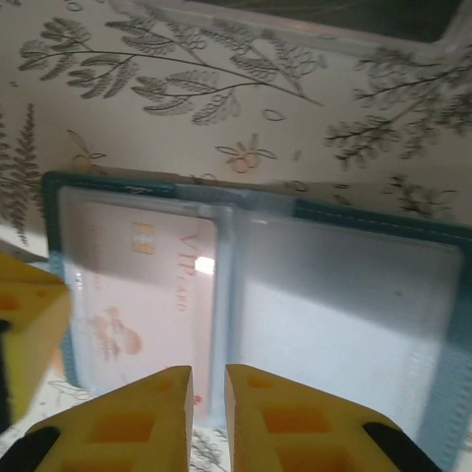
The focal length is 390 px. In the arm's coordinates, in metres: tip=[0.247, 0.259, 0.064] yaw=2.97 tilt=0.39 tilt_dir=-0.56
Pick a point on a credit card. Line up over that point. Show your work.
Credit card: at (147, 295)
Where the gripper would land: (256, 297)
Gap right in the image ~ -0.040 m
Gap up in the image ~ -0.002 m
Image right, in the arm's axes = (cos(yaw), sin(yaw)) = (cos(2.97), sin(2.97)) = (-0.985, 0.171)
Image up, in the arm's axes = (-sin(yaw), cos(yaw)) = (-0.171, -0.985)
Move = gap right * image right + gap up * image up = -0.040 * (-0.985, 0.171) + (-0.002) * (-0.171, -0.985) = (0.040, -0.005) m
New position = tip + move = (0.247, 0.259) + (0.040, -0.005) = (0.287, 0.254) m
Length of the move = sqrt(0.040**2 + (-0.005)**2) = 0.040 m
Lined up before moving (within 0.02 m)? 0.040 >= 0.02, so no
